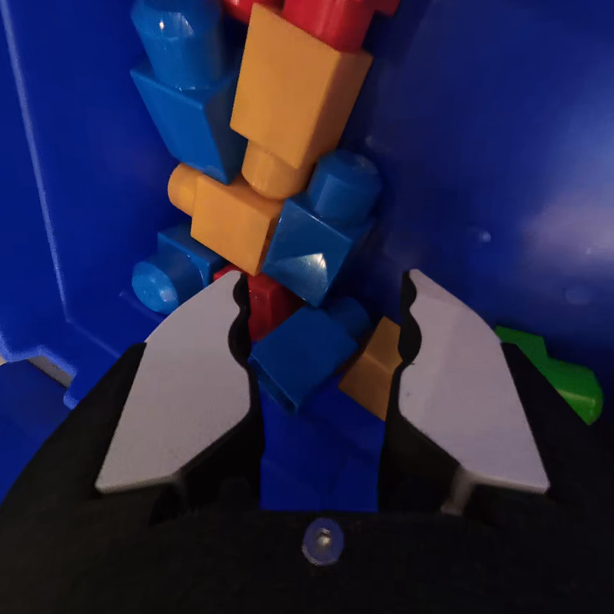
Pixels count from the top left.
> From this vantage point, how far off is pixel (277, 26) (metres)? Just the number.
0.104
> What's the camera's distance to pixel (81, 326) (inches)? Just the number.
6.7
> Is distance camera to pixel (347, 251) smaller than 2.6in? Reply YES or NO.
NO
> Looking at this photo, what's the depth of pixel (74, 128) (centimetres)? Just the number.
12.2
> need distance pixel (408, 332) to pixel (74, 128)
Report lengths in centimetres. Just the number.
13.0
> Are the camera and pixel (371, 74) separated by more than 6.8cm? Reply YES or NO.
YES
